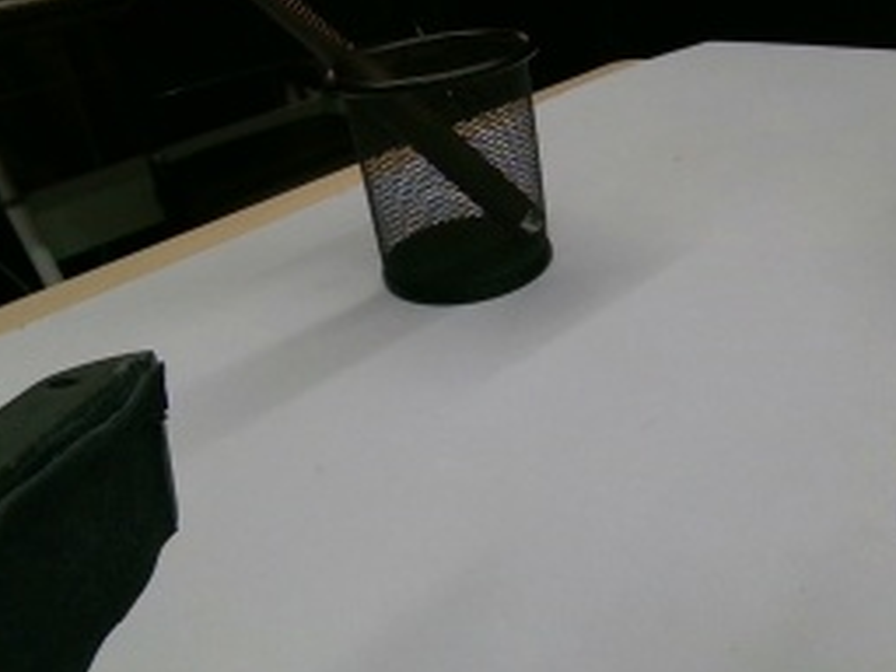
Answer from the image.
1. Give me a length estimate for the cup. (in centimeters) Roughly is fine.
12
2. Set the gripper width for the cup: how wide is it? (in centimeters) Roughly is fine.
7
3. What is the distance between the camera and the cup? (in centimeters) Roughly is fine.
31
